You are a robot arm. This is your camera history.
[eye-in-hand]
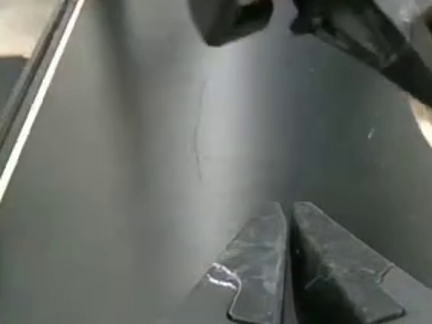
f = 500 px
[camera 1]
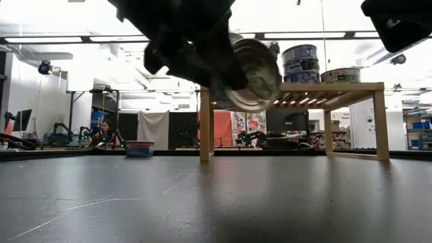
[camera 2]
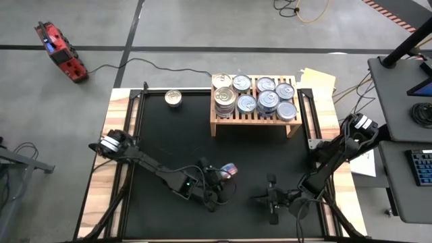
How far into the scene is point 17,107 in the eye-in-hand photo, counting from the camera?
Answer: 38.2 cm.
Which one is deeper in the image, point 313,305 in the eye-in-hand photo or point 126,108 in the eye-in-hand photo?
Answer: Point 126,108 in the eye-in-hand photo.
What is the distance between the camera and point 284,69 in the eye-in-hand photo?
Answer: 40.4 cm.
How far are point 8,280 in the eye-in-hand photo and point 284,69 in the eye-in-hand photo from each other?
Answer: 25.4 cm.
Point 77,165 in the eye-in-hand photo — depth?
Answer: 33.5 cm.
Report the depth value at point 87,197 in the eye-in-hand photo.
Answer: 31.3 cm.
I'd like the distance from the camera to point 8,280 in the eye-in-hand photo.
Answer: 27.3 cm.
